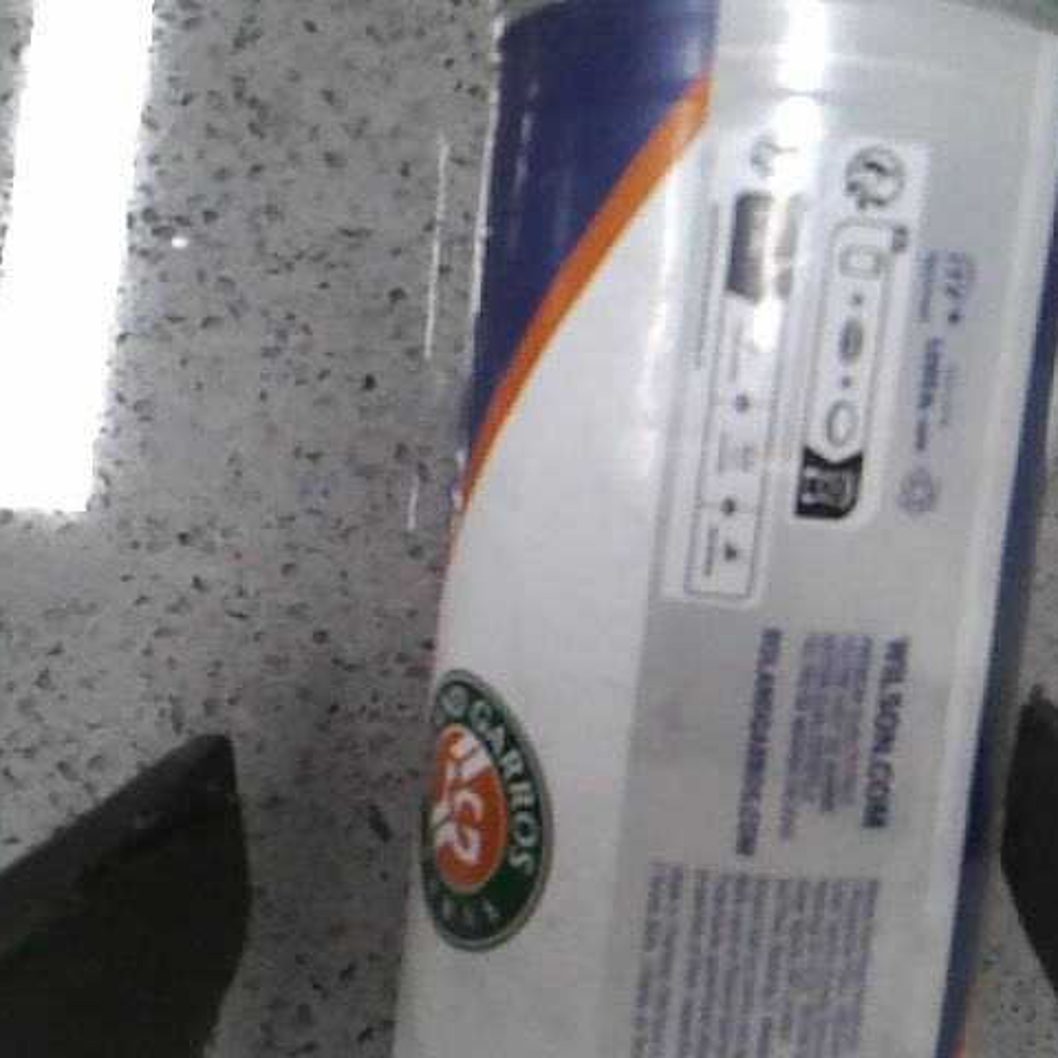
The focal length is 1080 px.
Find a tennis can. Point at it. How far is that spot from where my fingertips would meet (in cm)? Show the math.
Where the fingertips would meet: pixel (633, 801), depth ≈ 11.7 cm
Tennis can: pixel (781, 236), depth ≈ 8.5 cm
Forward = object depth − fingertip depth = 8.5 − 11.7 = -3.2 cm
Right of the fingertips ≈ 1.1 cm
Down from the fingertips ≈ -5.3 cm
Total distance = √(forward² + right² + down²) = √((-3.2)² + 1.1² + (-5.3)²) = 6.3 cm
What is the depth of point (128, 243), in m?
0.152
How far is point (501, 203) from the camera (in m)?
0.097
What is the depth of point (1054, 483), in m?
0.195
